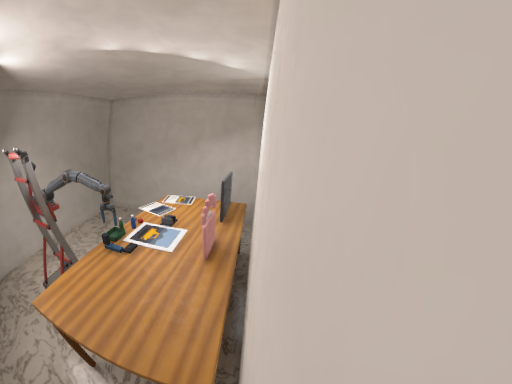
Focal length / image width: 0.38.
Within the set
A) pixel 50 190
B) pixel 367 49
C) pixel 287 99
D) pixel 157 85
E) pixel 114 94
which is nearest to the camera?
pixel 367 49

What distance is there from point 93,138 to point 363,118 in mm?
4308

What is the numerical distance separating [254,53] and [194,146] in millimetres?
2252

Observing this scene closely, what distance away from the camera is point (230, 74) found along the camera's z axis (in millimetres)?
1970

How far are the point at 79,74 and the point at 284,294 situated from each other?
2.749 metres

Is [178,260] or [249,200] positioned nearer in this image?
[178,260]

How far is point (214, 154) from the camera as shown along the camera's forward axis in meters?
3.321

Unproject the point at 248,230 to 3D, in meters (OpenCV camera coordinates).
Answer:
(-0.135, 0.692, 3.442)

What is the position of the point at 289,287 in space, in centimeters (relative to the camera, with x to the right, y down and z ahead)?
(1.8, 5.1, 9.5)

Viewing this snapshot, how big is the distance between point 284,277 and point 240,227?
1.789m

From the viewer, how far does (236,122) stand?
3.162 meters

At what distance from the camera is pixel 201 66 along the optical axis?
5.564ft

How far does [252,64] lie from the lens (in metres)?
1.610

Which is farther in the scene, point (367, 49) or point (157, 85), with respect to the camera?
point (157, 85)

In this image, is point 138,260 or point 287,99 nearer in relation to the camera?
point 287,99

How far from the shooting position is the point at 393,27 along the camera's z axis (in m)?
0.021

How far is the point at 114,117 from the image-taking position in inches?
122.66

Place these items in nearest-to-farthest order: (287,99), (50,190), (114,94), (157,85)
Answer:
(287,99)
(50,190)
(157,85)
(114,94)

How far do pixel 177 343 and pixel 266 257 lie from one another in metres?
0.800

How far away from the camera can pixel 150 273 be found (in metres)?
1.049

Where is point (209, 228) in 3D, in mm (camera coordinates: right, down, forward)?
(-328, 257, 1327)

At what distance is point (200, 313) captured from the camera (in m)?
0.839

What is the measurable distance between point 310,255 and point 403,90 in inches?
2.47
